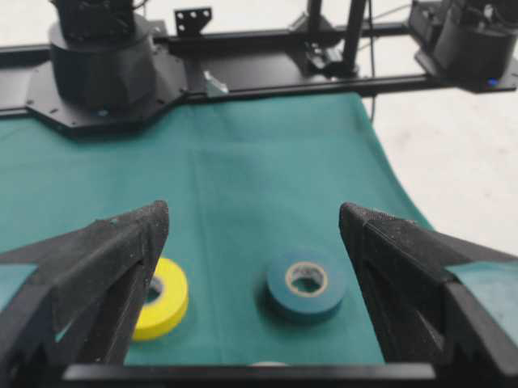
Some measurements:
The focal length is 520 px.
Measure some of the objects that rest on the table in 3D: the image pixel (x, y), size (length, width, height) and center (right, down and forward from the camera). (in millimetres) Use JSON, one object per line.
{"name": "blue tape roll", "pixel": [297, 305], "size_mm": [72, 69, 19], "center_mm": [42, 86, 471]}

